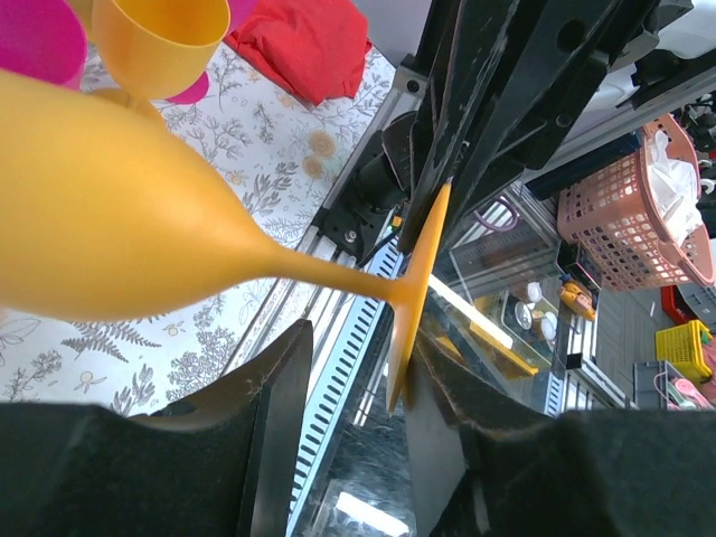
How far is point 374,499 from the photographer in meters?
0.45

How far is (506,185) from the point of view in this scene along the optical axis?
0.18 meters

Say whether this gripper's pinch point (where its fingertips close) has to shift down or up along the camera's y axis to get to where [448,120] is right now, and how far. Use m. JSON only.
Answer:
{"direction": "up", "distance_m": 0.067}

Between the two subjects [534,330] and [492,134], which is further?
[534,330]

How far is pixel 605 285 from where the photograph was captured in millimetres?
901

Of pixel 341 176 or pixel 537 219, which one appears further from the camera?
pixel 537 219

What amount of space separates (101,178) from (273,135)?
42.7 cm

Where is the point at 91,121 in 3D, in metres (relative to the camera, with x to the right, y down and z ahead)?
(-0.069, -0.040, 0.111)

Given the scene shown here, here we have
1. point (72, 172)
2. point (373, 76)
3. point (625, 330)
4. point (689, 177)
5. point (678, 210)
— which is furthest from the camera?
point (625, 330)

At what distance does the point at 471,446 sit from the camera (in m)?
0.05

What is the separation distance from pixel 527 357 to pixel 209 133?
1.825 feet

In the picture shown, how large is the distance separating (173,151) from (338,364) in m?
0.38

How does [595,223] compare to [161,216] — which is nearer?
[161,216]

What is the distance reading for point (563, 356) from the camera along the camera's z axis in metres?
0.75

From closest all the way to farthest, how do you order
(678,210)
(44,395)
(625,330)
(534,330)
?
(44,395) → (534,330) → (678,210) → (625,330)

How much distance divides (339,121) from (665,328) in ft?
12.09

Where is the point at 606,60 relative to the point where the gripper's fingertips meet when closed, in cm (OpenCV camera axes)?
(9.4, -9.7, 0.8)

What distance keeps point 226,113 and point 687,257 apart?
0.82 metres

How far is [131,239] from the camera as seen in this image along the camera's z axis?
0.12 metres

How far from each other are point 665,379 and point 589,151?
265.2 cm

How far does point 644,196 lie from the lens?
720 mm

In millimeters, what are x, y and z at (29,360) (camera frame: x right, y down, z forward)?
(-245, 64, 318)

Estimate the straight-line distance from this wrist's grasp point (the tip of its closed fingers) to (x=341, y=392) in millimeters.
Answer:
336

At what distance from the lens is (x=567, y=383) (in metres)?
0.73

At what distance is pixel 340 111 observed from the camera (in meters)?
0.59

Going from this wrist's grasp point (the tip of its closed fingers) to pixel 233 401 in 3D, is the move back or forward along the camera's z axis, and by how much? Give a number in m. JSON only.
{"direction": "back", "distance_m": 0.069}

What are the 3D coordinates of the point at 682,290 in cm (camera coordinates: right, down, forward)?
(260.5, 12.8, 347.0)
